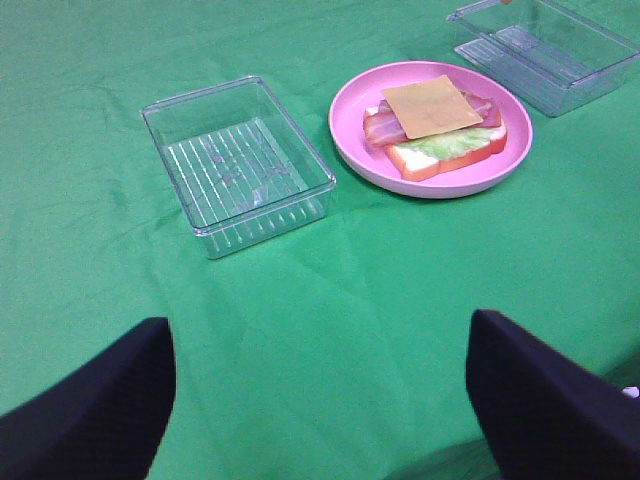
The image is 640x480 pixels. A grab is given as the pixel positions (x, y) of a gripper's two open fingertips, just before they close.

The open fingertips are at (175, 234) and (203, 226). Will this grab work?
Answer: No

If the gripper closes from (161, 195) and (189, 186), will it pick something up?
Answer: Yes

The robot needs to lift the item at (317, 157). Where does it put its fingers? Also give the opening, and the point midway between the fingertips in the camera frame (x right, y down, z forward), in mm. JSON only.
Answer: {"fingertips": [[258, 135], [288, 102]], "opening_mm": 66, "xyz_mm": [-49, -110, 546]}

